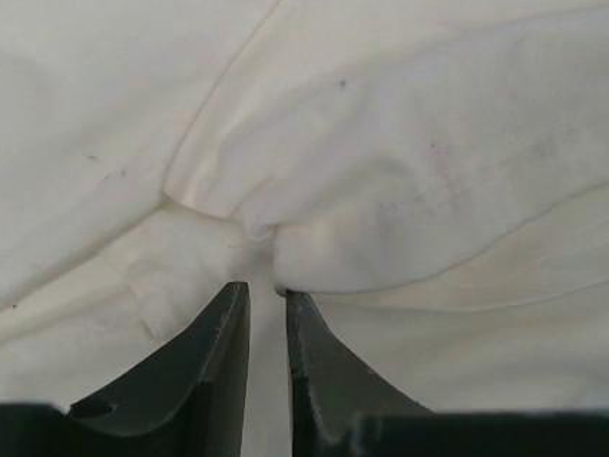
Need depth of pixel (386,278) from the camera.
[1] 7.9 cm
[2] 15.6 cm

[2]

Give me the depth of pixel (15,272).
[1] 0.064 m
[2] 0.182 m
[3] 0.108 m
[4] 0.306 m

[2]

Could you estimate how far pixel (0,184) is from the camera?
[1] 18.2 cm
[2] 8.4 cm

[1]

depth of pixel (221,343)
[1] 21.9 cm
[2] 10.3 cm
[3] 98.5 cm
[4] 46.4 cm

[2]

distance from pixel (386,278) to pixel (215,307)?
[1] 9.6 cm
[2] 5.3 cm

[2]

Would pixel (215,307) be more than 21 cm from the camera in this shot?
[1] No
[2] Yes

[1]

